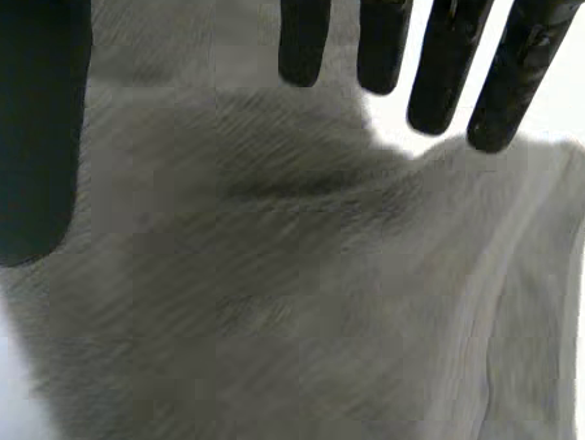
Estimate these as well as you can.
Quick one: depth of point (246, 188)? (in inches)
Estimated at 9.4 inches.
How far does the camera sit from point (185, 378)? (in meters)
The depth is 0.201 meters.
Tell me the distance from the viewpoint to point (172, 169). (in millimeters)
Approximately 228 millimeters.
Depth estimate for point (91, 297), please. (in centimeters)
19.7 centimeters from the camera.
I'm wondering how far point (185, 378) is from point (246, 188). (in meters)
roughly 0.089 meters
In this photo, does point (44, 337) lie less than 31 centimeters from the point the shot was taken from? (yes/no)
Yes.
